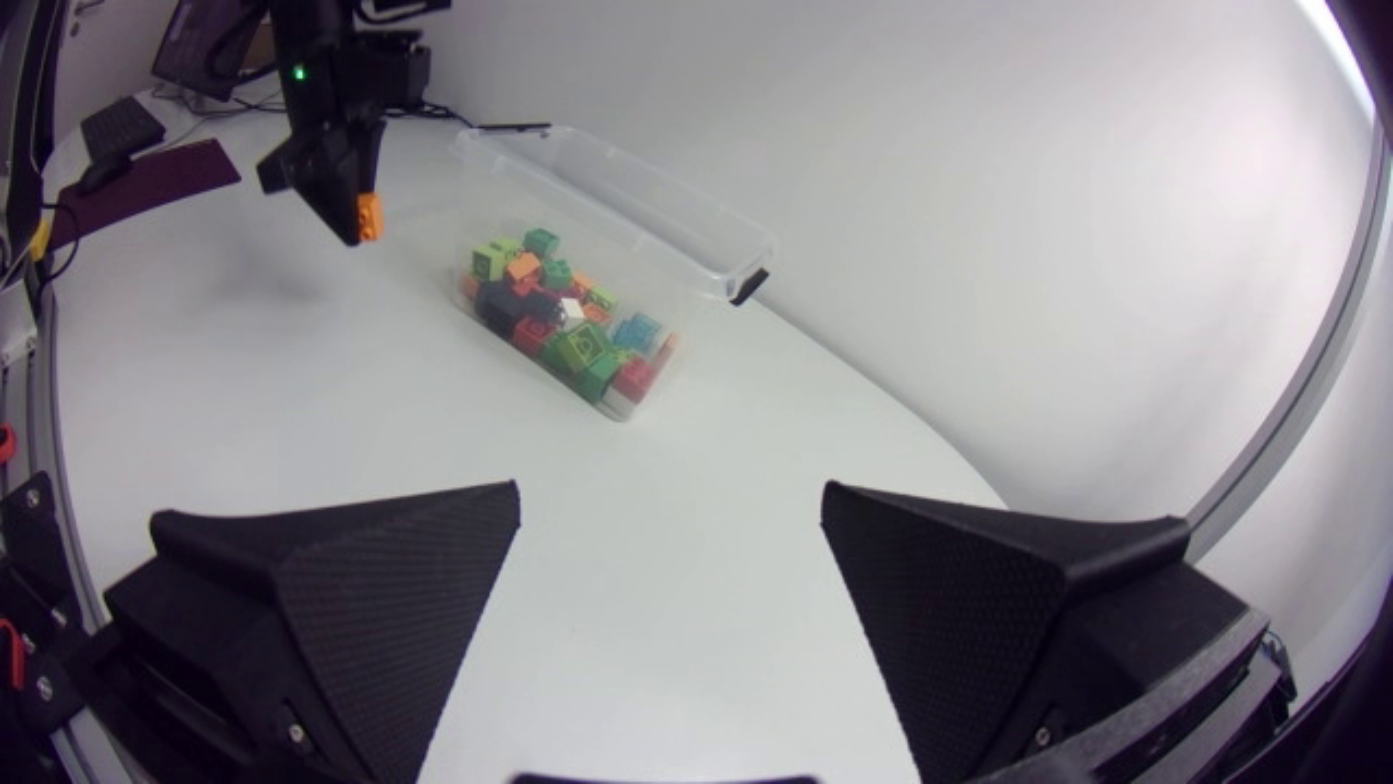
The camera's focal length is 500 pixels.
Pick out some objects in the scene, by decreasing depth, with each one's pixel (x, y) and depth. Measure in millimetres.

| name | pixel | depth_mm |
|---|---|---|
| red block | [529, 336] | 446 |
| green block | [595, 377] | 432 |
| green block | [488, 264] | 430 |
| green block | [577, 349] | 427 |
| red block | [634, 377] | 413 |
| green block | [556, 275] | 399 |
| green block | [540, 242] | 388 |
| blue block | [638, 332] | 387 |
| clear plastic container | [577, 251] | 373 |

